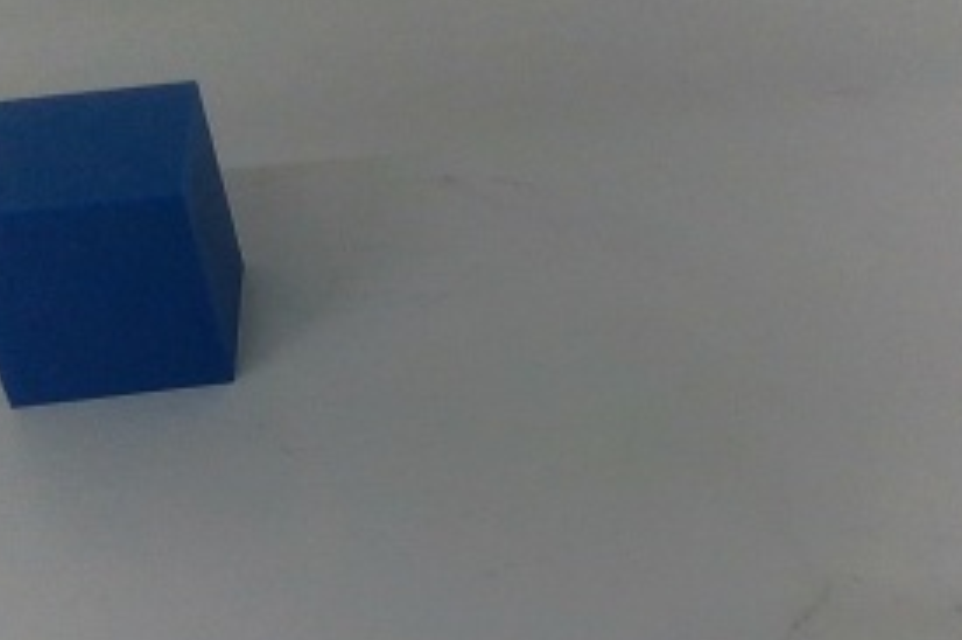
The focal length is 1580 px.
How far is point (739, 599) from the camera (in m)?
0.309
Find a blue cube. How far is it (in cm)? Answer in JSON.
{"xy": [82, 218], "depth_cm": 33.9}
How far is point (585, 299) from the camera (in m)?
0.387
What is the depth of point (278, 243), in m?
0.415
